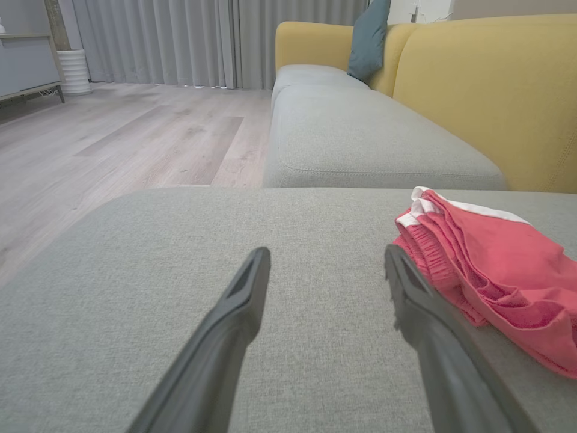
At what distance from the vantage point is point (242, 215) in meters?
0.368

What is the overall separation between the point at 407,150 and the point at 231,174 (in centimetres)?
92.5

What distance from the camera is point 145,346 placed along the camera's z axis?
213mm

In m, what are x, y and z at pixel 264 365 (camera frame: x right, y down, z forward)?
(-0.016, 0.100, 0.195)

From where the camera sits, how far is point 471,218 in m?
0.239

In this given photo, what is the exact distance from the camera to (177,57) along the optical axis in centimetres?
340.1

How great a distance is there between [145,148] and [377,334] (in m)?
1.754

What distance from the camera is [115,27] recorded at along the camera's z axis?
3.272m

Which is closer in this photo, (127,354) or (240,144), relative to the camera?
(127,354)

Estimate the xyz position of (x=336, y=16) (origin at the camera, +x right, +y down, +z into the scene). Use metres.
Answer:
(0.529, -2.188, 3.216)

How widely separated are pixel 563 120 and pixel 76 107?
2976 mm

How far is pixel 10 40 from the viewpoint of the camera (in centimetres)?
204.4

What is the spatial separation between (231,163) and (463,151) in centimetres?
111.1

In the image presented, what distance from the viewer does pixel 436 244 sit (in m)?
0.213

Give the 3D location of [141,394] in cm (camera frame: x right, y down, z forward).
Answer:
(-9.0, 11.0, 18.4)

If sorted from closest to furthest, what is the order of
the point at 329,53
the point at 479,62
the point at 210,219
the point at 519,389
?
the point at 519,389, the point at 210,219, the point at 479,62, the point at 329,53

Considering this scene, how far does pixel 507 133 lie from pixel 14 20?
3.465 metres

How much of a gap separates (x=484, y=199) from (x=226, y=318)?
46.3cm

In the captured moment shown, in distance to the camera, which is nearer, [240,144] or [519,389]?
[519,389]

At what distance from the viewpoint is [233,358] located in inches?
2.82

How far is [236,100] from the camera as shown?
288.1 cm

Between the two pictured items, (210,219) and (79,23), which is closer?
(210,219)

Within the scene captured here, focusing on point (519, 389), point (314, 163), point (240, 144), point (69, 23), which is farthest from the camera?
point (69, 23)
